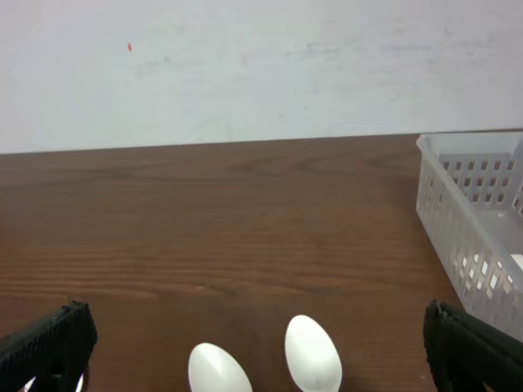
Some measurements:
Q1. how far to strafe and how far to raise or lower to aim at the white spoon @ x=313, y=360
Write numbers in words.
A1. right by forty-two millimetres / down by one hundred forty-three millimetres

Q2. Given the gripper's current pointing direction, how far ahead of the fingertips is the white spoon @ x=313, y=360? Write numbers in words.
A2. one hundred three millimetres

Q3. left/right distance from the fingertips to the white container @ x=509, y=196
Write numbers in words.
A3. right by two hundred eighty-four millimetres

Q4. How far forward along the tool axis does the white container sit relative to the gripper's fingertips? Write numbers in words.
A4. two hundred eighty-one millimetres

